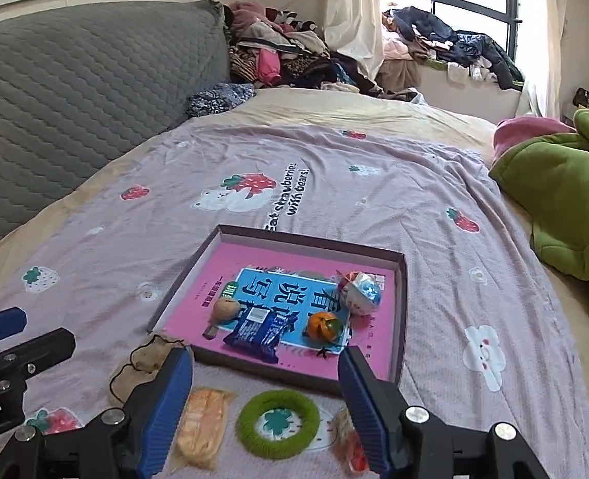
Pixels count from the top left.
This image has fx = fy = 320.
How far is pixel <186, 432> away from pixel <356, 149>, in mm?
764 millimetres

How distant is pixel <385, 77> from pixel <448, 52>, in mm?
687 millimetres

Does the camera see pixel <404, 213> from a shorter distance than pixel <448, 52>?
yes

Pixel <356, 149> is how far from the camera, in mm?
820 millimetres

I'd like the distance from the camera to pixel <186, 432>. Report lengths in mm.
241 millimetres

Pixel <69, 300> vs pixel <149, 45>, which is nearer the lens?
pixel <69, 300>

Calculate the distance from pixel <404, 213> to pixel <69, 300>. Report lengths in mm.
603 millimetres

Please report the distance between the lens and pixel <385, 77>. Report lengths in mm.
2255 millimetres

